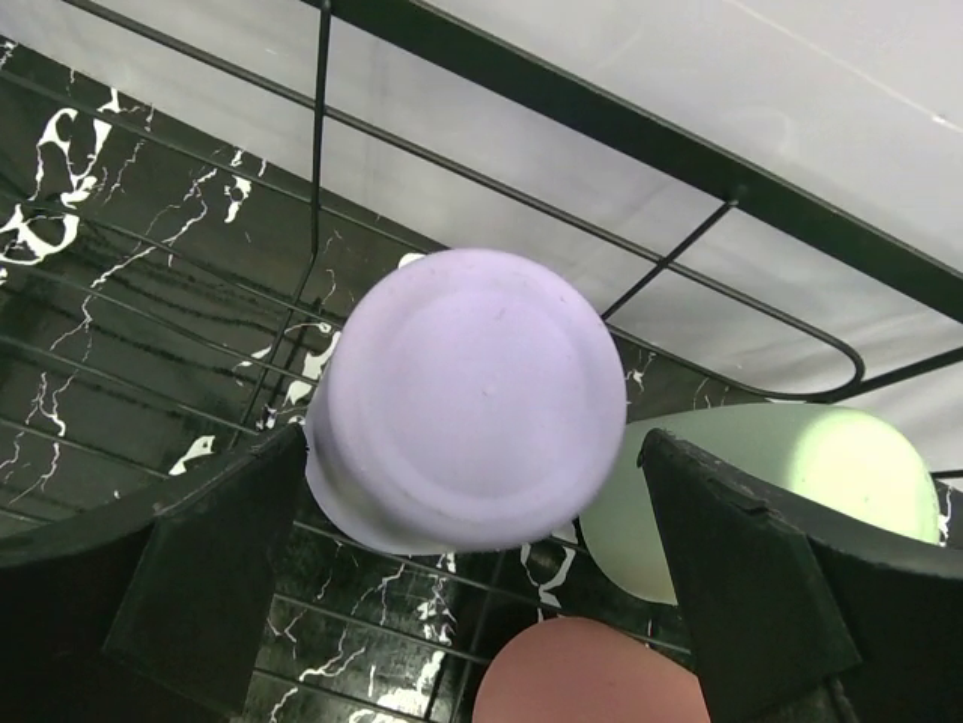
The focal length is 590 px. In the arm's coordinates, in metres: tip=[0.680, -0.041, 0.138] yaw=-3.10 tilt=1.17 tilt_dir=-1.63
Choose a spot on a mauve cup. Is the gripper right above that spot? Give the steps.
Mauve cup: pixel (467, 420)
Where the gripper would land: (476, 443)
Gap right in the image ≈ -0.012 m
Gap up in the image ≈ -0.002 m
Image right, in the arm's axes = (cos(yaw), sin(yaw)) = (cos(-3.10), sin(-3.10)) = (-0.999, -0.042)
Image up, in the arm's axes = (-sin(yaw), cos(yaw)) = (0.042, -0.999)
Move = gap right · image right + gap up · image up = -0.012 · (-0.999, -0.042) + (-0.002) · (0.042, -0.999) = (0.012, 0.003) m
New position = tip + move = (0.680, -0.041) + (0.012, 0.003) = (0.692, -0.038) m
Length of the move = √(0.012² + 0.003²) = 0.012 m
Lined up (within 0.02 m)? 0.012 < 0.02, so yes
